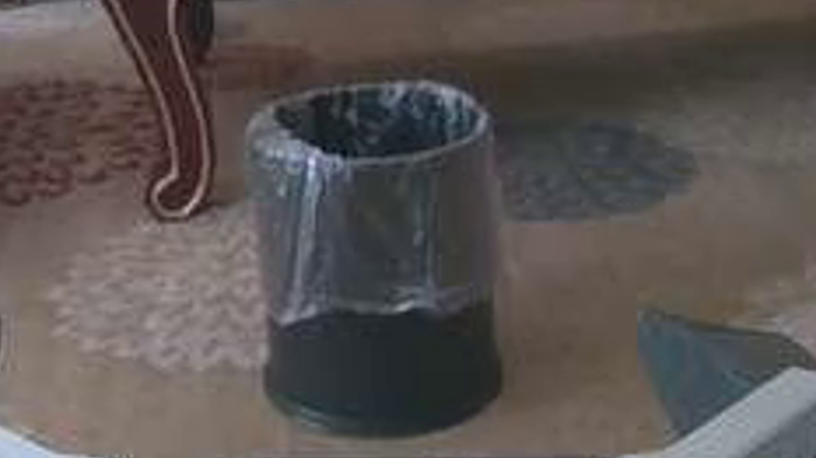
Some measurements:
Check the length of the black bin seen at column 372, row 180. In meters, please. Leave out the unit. 0.336
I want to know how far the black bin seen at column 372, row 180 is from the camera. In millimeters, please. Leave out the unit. 1147
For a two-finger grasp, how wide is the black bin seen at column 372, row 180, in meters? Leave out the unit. 0.209
